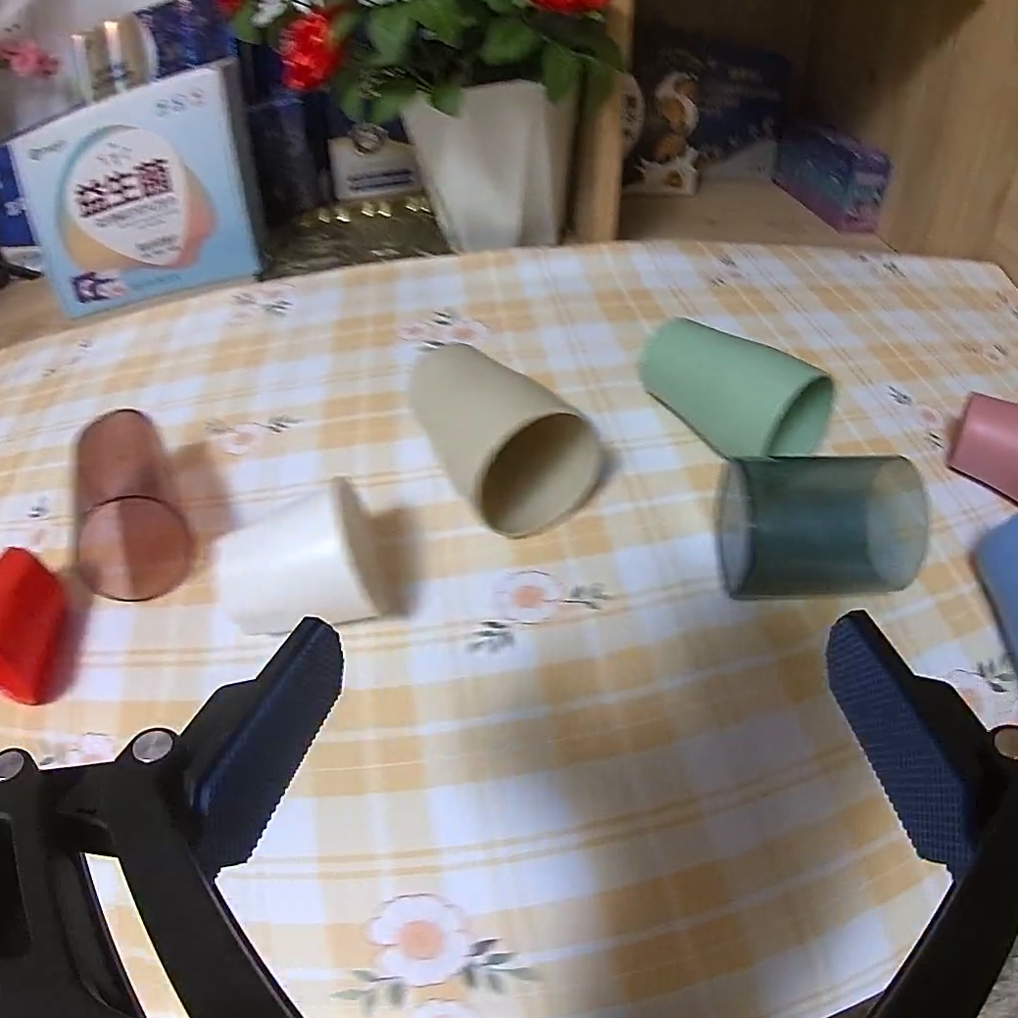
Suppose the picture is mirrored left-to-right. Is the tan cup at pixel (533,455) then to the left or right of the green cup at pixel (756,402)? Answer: right
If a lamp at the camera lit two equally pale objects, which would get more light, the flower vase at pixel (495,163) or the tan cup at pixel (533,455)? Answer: the tan cup
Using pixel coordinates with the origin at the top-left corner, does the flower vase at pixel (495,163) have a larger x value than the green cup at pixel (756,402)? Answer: no
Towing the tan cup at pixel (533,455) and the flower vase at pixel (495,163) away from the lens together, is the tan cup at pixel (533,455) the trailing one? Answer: yes
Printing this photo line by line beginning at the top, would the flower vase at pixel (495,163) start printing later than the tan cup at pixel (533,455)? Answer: no
